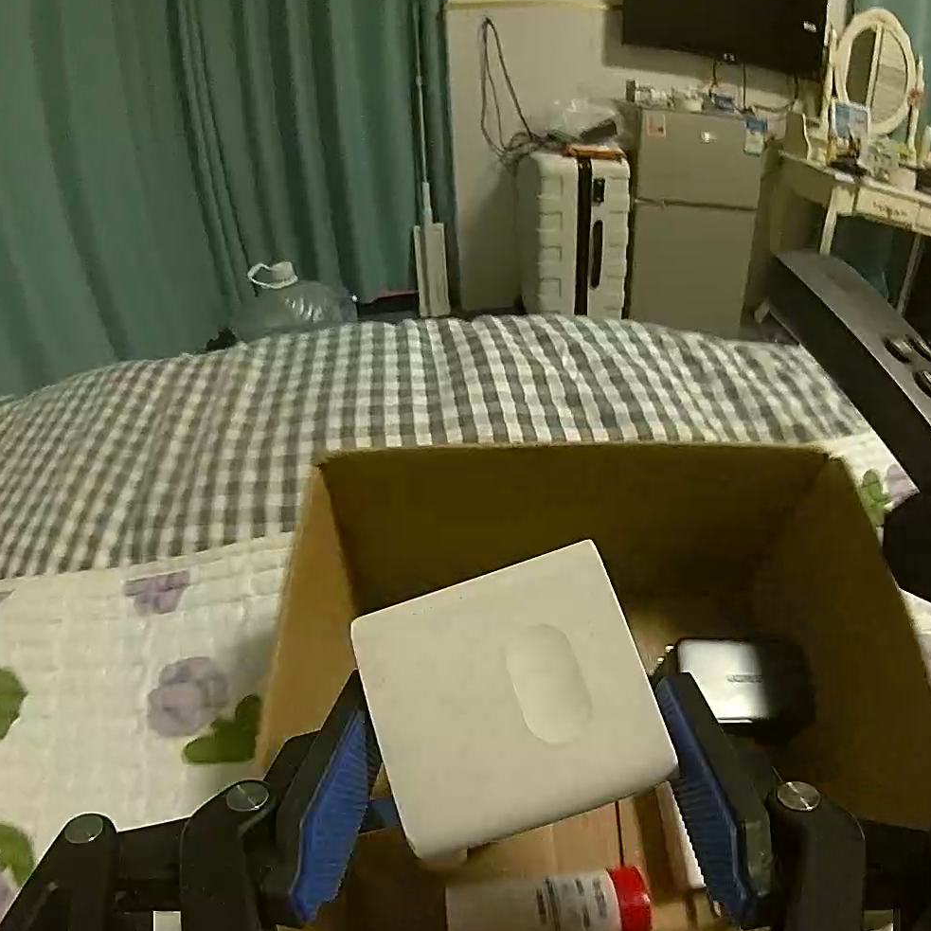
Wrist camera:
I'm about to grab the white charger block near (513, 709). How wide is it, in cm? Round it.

5 centimetres

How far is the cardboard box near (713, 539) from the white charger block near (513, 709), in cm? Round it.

20 centimetres

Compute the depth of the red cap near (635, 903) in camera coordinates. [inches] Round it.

7 inches

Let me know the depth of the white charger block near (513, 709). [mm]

95 millimetres

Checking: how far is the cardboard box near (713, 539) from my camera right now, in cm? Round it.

27 centimetres

